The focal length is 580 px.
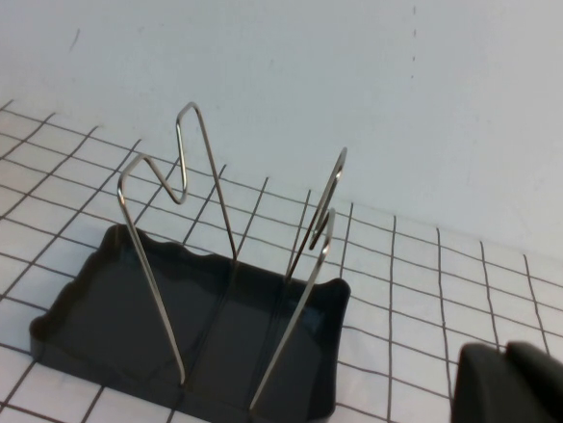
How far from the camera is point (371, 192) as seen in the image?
2.103 ft

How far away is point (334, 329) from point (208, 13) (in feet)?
1.051

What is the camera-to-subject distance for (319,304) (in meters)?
0.484

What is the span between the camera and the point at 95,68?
0.618m

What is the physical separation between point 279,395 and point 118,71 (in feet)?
1.255

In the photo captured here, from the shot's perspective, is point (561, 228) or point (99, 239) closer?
point (99, 239)

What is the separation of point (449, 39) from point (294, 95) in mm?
154

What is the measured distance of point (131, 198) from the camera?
556mm

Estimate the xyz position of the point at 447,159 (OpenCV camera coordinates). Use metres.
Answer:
(0.170, -0.053, 0.607)

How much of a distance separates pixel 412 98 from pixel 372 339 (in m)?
0.243

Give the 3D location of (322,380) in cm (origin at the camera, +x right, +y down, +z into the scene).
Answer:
(3.1, 12.5, 43.1)

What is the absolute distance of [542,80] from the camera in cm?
55.1

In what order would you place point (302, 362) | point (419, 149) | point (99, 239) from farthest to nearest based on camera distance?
point (419, 149) > point (99, 239) > point (302, 362)

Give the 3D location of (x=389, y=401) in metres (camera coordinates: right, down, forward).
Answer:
(0.080, 0.141, 0.432)

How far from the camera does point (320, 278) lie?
527 millimetres

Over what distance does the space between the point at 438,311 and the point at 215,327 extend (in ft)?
0.689

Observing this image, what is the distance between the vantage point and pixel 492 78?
1.826 ft

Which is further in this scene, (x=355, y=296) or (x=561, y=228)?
(x=561, y=228)

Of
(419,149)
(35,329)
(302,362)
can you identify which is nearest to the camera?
(35,329)

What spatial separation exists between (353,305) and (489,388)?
0.417 meters

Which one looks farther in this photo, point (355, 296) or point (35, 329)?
point (355, 296)

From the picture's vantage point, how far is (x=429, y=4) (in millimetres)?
531

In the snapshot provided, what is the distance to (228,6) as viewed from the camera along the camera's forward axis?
0.559 m
